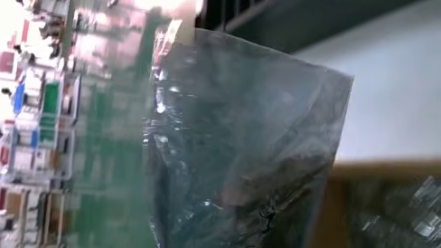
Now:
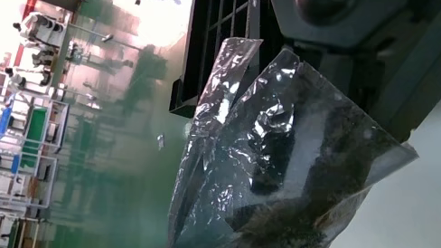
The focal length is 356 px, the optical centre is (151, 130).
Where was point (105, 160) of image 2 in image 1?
[122, 127]
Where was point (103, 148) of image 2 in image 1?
[119, 117]
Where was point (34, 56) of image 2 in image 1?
[41, 29]
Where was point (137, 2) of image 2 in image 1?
out of view
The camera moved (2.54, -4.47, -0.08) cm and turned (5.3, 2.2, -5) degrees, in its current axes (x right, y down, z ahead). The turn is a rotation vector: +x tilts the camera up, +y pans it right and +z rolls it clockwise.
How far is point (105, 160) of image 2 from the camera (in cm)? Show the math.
In image 1: (122, 127)
Lens distortion: small
With the camera's turn undone = (122, 127) rotated by (-5.3, -2.2, 5) degrees = (107, 157)
Shift in y = 157 - 160 = -3 px, too small to triangulate
Estimated depth ~ 403.1 cm
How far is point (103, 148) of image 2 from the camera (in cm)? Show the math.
In image 1: (119, 117)
Lens distortion: small
With the camera's turn undone = (119, 117) rotated by (-5.3, -2.2, 5) degrees = (105, 147)
Shift in x = 105 - 103 = 2 px, too small to triangulate
Estimated depth ~ 420.6 cm
